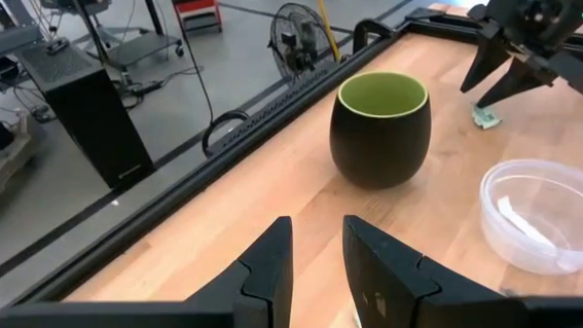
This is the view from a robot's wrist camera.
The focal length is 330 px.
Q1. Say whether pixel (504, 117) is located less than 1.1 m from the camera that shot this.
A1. yep

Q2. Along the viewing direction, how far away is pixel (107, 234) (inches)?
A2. That's 13.0 in.

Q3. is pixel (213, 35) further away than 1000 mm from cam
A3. yep

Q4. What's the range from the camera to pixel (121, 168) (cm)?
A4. It's 167.4 cm away.

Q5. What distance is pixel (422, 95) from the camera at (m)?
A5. Close to 0.326 m.

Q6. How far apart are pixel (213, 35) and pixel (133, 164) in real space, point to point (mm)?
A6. It comes to 1856 mm.

